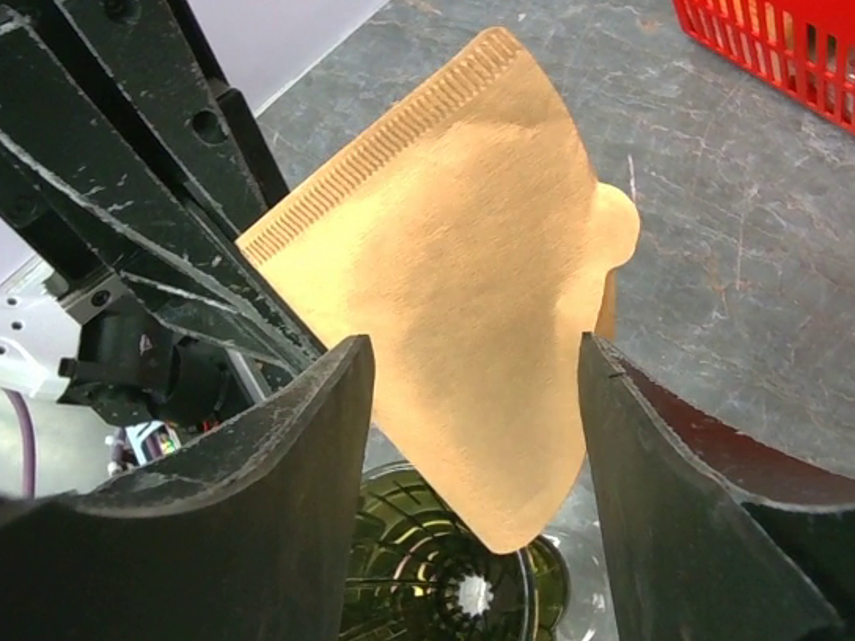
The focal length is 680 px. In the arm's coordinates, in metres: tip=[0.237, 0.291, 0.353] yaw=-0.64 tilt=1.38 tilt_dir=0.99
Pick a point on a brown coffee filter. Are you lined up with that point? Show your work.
Brown coffee filter: at (445, 245)
Where the gripper would land if lowered vertically: (521, 398)
Gap right in the image ≈ -0.006 m
Gap up in the image ≈ 0.026 m
Image right, in the arm's axes = (cos(yaw), sin(yaw)) = (cos(-0.64), sin(-0.64)) = (0.802, -0.597)
Image up, in the arm's axes = (-sin(yaw), cos(yaw)) = (0.597, 0.802)
Move = gap right * image right + gap up * image up = -0.006 * (0.802, -0.597) + 0.026 * (0.597, 0.802) = (0.011, 0.024) m
New position = tip + move = (0.237, 0.291) + (0.011, 0.024) = (0.248, 0.315) m
Length of the move = sqrt(0.011^2 + 0.024^2) = 0.026 m
Lined up (within 0.02 m)? 0.026 >= 0.02, so no
